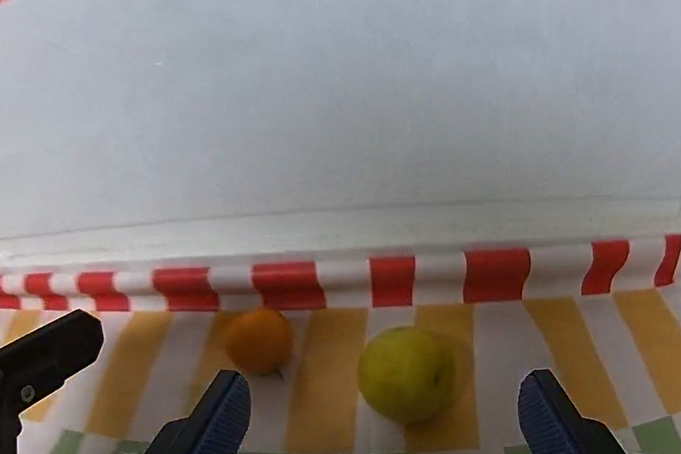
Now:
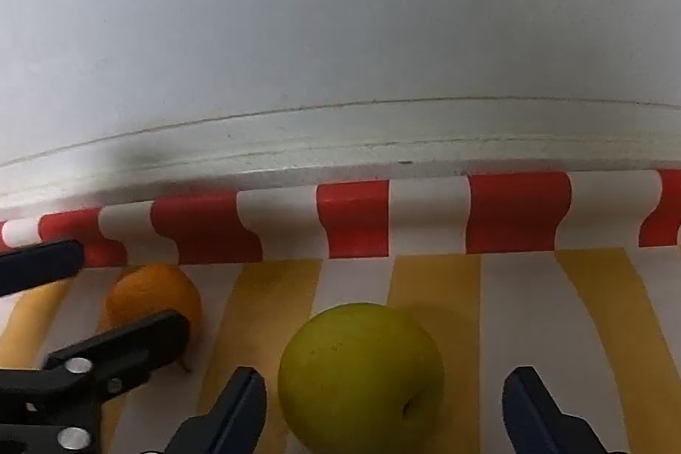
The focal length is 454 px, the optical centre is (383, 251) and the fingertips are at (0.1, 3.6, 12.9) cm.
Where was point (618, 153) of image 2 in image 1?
[566, 233]
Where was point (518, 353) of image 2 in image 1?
[500, 363]
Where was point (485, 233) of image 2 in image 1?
[476, 289]
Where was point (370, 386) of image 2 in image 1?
[416, 366]
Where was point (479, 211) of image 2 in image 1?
[472, 275]
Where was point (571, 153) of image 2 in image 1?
[532, 235]
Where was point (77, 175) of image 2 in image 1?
[180, 242]
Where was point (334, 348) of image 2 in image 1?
[394, 347]
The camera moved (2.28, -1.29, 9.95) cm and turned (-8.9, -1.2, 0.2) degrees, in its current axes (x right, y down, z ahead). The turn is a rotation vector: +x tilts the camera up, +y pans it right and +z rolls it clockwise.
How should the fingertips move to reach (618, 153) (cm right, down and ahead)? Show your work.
In image 1: (566, 233)
Lens distortion: too large to triangulate
Estimated depth ≈ 17.6 cm
Right of the camera ≈ 10.3 cm
Down from the camera ≈ -4.3 cm
From the fingertips = (right, down, depth) − fingertips = (10.3, -4.3, 17.6) − (0.1, 3.6, 12.9) = (10.2, -7.9, 4.7) cm
If I closed now, would that point be between the fingertips? no
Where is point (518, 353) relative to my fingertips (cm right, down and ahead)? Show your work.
In image 1: (500, 363)
Lens distortion: small
Corrected for the turn = (500, 363) rotated by (8.9, 1.2, -0.2) degrees = (507, 290)
Shift in y = 290 − 353 = -63 px
Pixels from centre = 290 − 251 = 39 px
Depth = (focal length × move down − pixels from centre × move ahead) ÷ shift = (454 × (-1.29) − 39 × 9.95) ÷ (-63) = (-585.66 − 388.05) ÷ (-63) = -973.71 ÷ (-63) = 15.5 cm
Right of the camera ≈ 4.8 cm
Down from the camera ≈ 3.7 cm
From the fingertips = (right, down, depth) − fingertips = (4.8, 3.7, 15.5) − (0.1, 3.6, 12.9) = (4.7, 0.1, 2.6) cm
If I closed now, would that point be between the fingertips? no
